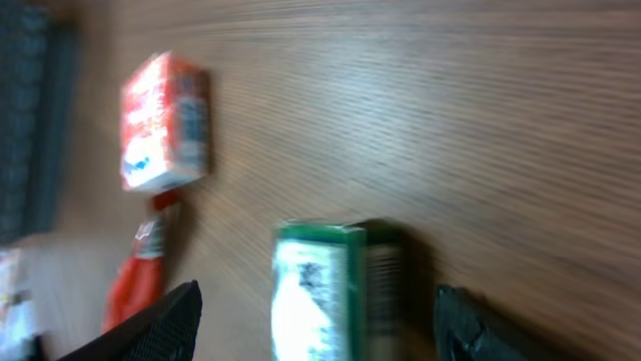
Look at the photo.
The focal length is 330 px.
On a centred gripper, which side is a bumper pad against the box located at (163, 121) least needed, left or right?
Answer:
right
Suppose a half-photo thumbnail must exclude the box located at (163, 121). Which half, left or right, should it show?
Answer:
right
